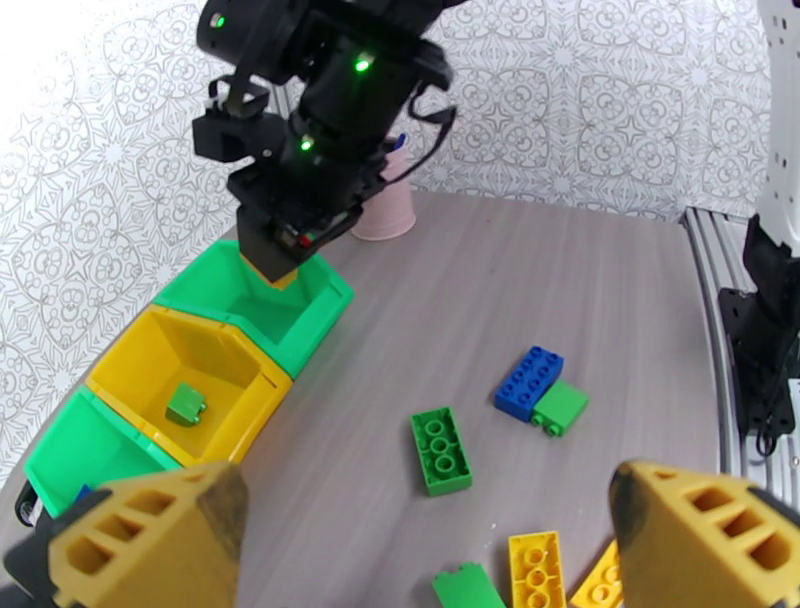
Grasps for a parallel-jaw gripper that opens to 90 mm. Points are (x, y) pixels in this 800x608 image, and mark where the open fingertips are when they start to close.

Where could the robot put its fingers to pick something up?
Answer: [[406, 463], [475, 446]]

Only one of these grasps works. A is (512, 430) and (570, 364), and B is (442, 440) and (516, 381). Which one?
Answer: A

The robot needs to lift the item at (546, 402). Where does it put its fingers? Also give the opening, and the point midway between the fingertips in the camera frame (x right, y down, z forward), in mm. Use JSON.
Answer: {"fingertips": [[503, 373], [592, 420]], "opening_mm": 89, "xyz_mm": [105, 87, 325]}

